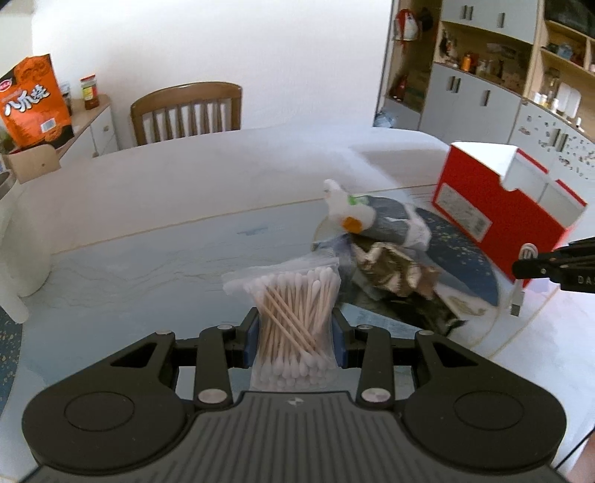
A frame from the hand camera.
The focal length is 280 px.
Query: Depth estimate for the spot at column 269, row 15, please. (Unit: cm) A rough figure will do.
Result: ~83 cm.
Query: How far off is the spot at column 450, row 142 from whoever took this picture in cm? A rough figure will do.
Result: ~204 cm.
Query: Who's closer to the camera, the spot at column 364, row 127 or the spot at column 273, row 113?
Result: The spot at column 364, row 127.
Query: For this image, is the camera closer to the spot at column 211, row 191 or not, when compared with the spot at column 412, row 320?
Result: No.
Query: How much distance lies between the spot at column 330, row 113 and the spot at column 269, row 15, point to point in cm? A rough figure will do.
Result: ~57 cm.
